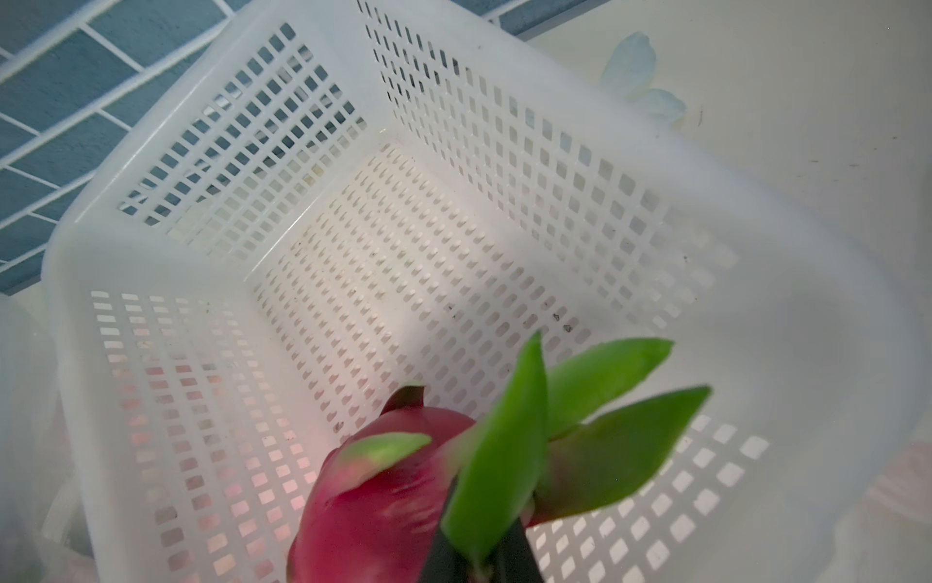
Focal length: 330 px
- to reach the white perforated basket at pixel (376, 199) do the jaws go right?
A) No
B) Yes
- A
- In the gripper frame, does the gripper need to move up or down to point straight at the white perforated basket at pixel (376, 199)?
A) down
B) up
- B
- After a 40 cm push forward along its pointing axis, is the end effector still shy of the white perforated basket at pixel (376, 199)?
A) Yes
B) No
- B
